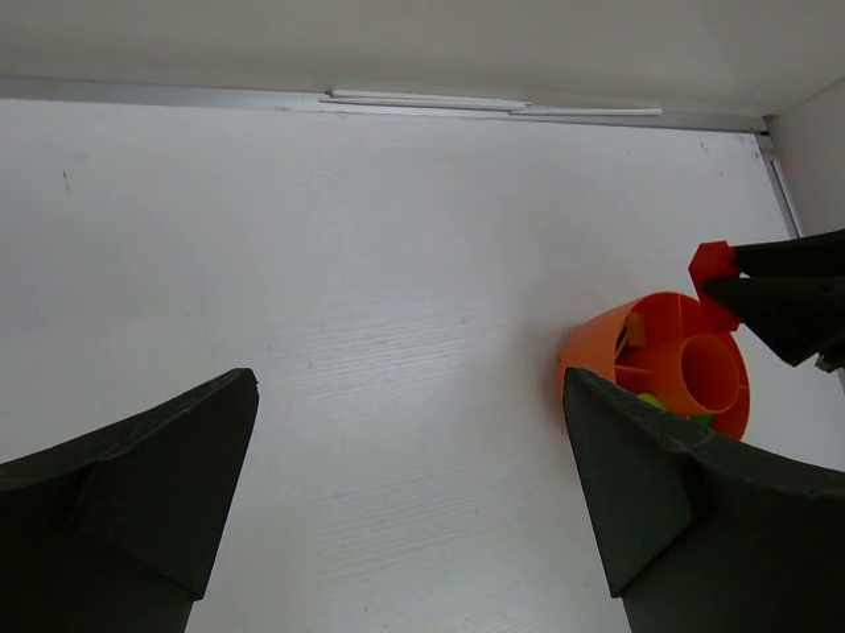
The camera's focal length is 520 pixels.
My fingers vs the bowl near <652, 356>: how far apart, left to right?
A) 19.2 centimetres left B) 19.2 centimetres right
B)

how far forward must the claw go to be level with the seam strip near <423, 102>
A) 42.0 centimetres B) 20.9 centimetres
A)

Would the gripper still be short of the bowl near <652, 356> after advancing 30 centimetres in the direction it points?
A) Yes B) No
B)

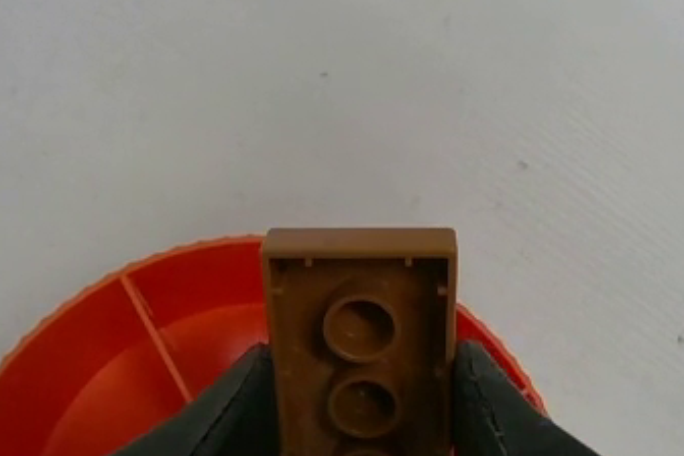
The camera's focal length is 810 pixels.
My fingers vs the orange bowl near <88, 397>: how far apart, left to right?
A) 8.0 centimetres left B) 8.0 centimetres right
A)

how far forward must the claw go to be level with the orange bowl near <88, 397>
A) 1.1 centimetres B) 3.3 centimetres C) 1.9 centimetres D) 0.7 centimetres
B)

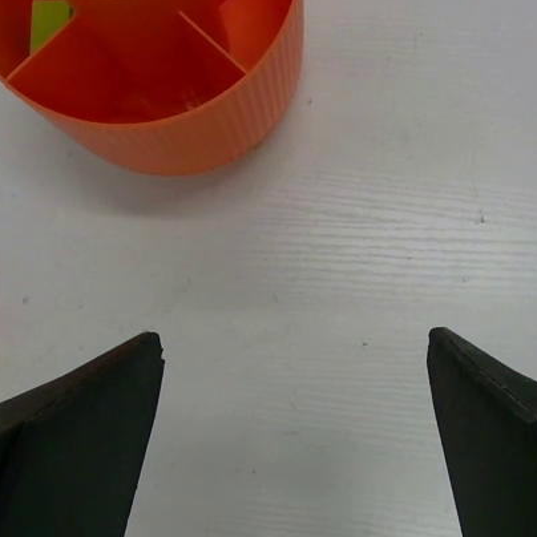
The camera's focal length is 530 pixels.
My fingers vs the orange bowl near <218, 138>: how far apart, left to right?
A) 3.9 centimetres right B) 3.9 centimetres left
B)

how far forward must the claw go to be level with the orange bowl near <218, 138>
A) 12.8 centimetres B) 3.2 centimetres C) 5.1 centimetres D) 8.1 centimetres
A)

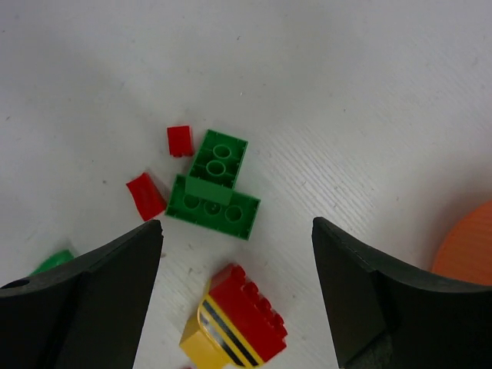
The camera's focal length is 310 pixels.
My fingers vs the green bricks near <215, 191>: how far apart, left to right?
1.5 centimetres left

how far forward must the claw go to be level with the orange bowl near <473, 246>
1.4 centimetres

